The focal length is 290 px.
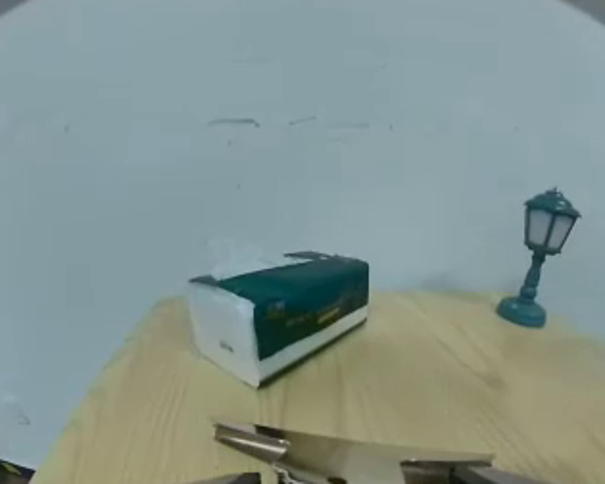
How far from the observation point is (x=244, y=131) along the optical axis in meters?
0.452

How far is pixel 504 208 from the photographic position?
1.457 feet

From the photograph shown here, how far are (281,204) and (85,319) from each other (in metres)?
0.462

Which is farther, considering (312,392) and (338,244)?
(338,244)

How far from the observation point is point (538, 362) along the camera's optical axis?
227 mm

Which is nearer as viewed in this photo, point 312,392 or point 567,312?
point 312,392

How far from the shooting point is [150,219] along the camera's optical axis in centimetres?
48.3

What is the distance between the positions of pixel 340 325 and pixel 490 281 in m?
0.367

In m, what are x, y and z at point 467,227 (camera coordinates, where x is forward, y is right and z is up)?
(0.456, 0.279, 0.036)

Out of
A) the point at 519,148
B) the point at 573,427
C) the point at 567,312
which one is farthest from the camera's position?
the point at 567,312

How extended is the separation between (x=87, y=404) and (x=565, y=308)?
2.613 ft

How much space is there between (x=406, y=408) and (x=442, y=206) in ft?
1.194

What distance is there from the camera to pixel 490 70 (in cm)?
40.5

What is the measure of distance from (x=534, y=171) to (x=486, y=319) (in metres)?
0.299

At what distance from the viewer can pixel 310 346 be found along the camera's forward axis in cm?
24.7

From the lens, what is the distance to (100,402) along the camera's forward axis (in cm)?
19.4

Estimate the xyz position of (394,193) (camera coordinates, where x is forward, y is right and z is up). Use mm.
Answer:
(456, 144, 82)

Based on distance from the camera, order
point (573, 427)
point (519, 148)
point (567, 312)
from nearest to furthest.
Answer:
point (573, 427), point (519, 148), point (567, 312)

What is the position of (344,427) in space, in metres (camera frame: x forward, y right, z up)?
(0.168, 0.026, -0.125)

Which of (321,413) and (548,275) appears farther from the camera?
(548,275)

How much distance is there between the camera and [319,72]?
16.88 inches

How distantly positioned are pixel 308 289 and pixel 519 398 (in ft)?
0.679

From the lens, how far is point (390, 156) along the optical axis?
1.464 ft
